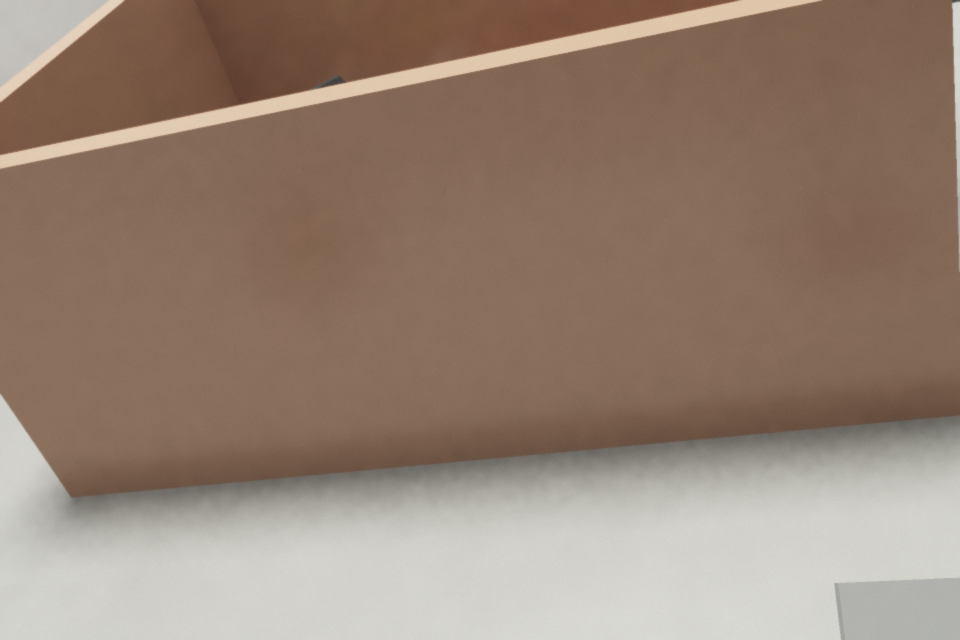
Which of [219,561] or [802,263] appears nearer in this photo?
[802,263]

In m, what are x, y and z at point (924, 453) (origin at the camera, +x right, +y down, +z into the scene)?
(0.163, 0.049, 0.384)

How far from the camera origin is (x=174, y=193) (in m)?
0.39

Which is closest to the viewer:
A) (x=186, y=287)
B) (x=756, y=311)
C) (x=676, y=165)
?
(x=676, y=165)

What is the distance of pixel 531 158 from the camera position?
0.36 meters

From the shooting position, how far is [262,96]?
68.6cm

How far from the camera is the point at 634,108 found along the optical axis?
13.46 inches

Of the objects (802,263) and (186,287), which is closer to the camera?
(802,263)

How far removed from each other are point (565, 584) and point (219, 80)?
43.0cm

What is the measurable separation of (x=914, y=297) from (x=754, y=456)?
0.280 ft

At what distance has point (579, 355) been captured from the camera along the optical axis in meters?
0.41

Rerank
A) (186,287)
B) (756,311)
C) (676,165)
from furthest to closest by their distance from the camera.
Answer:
(186,287) > (756,311) > (676,165)

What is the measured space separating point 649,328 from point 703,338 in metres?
0.02

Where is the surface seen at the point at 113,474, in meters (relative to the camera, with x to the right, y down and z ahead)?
(-0.172, 0.073, 0.493)

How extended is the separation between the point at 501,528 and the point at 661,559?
0.219 feet

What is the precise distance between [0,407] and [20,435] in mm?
42

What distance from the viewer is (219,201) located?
1.281 ft

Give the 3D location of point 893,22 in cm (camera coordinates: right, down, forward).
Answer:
(12.3, -8.9, 31.2)

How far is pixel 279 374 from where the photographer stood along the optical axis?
43.8 cm

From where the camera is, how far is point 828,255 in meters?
0.36

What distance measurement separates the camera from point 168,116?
609 mm

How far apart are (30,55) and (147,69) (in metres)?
2.77
